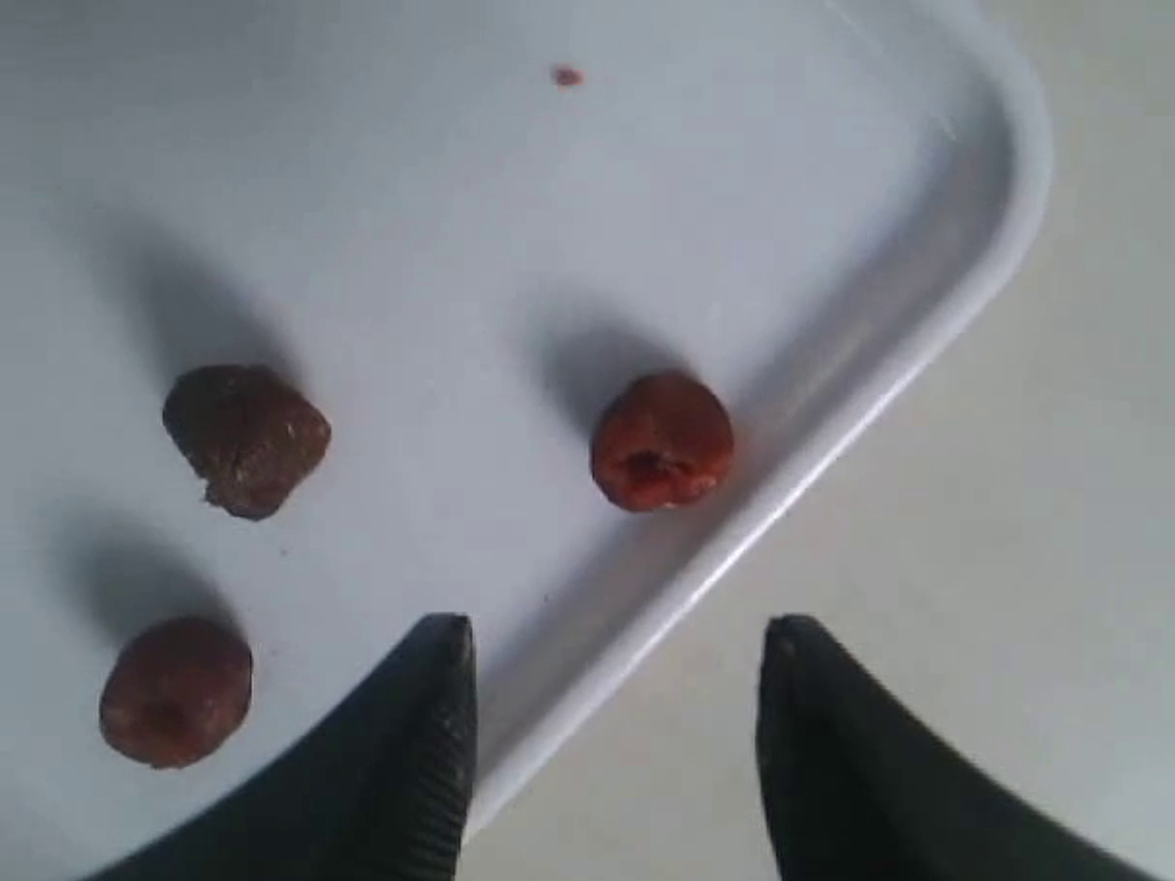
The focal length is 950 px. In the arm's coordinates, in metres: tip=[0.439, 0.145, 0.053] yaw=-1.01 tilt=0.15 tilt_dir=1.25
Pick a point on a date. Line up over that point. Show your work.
Date: at (664, 440)
Going straight down, the gripper lands at: (652, 510)
Error right in the image: about 0.002 m
Error up in the image: about 0.019 m
Image right, in the arm's axes = (cos(yaw), sin(yaw)) = (cos(-1.01), sin(-1.01)) = (0.532, -0.847)
Image up, in the arm's axes = (-sin(yaw), cos(yaw)) = (0.847, 0.532)
Move = error right * image right + error up * image up = 0.002 * (0.532, -0.847) + 0.019 * (0.847, 0.532) = (0.017, 0.008) m
Target = tip + move = (0.439, 0.145) + (0.017, 0.008) = (0.456, 0.153) m
Length of the move = sqrt(0.017^2 + 0.008^2) = 0.019 m
Lined up already (within 0.02 m)? 0.019 < 0.02, so yes
